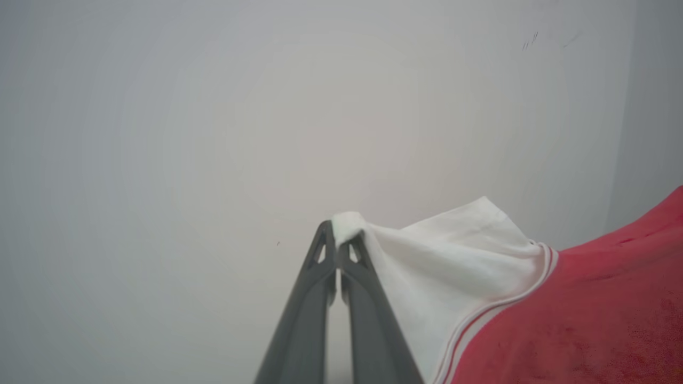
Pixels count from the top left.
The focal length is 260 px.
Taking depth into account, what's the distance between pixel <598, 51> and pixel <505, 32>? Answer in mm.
193 millimeters

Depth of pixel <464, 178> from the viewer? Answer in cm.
54.9 centimeters

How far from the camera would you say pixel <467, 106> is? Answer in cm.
51.6 centimeters

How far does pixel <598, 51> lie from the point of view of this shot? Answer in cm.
49.1 centimeters

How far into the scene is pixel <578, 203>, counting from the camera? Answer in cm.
56.4 centimeters

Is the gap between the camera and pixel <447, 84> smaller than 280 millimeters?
no

